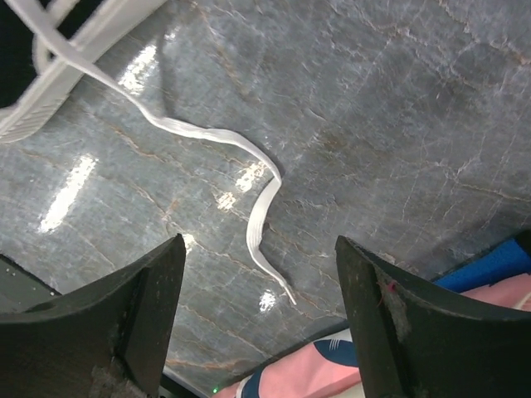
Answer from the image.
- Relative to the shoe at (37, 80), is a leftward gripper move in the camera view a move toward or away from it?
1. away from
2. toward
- 2
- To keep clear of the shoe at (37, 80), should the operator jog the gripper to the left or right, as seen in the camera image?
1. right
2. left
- 1
